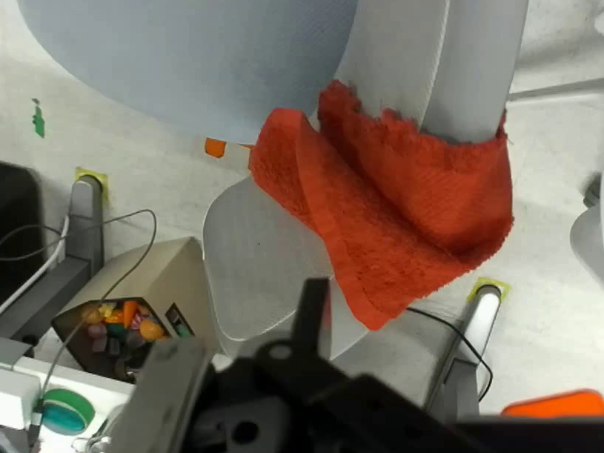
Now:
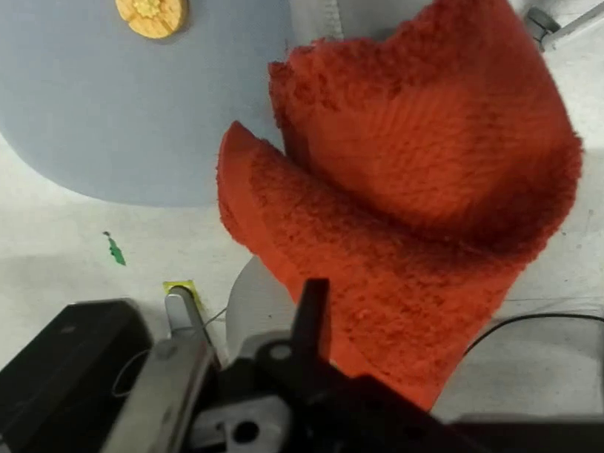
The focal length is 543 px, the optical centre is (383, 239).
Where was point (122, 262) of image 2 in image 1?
[41, 134]
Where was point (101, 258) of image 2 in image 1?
[20, 122]
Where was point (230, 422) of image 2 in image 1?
on the gripper
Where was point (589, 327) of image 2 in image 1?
[439, 329]
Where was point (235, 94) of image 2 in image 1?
[253, 51]
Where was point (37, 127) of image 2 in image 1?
[59, 2]
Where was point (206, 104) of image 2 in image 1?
[225, 48]
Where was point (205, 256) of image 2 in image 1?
[130, 158]
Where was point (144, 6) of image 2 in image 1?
out of view
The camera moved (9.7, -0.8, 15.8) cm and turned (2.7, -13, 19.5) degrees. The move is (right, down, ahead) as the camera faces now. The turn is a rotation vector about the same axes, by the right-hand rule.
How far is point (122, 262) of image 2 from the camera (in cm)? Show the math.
In image 1: (41, 134)
Lens distortion: small
Without the rotation = (41, 134) rotated by (-2.7, 13, -19.5) degrees = (184, 257)
Disparity in x = 184 - 122 = 62 px
Pixels from centre = 184 - 383 = -199 px
Depth = (focal length * move right - pixels from centre * move ahead) / disparity = (543 * 9.7 - (-199) * 15.8) / 62 = (5267.1 - (-3144.2)) / 62 = 8411.3 / 62 = 135.7 cm
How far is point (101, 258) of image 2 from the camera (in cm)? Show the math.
In image 1: (20, 122)
Lens distortion: small
Without the rotation = (20, 122) rotated by (-2.7, 13, -19.5) degrees = (165, 253)
Disparity in x = 165 - 101 = 64 px
Pixels from centre = 165 - 383 = -218 px
Depth = (focal length * move right - pixels from centre * move ahead) / disparity = (543 * 9.7 - (-218) * 15.8) / 64 = (5267.1 - (-3444.4)) / 64 = 8711.5 / 64 = 136.1 cm
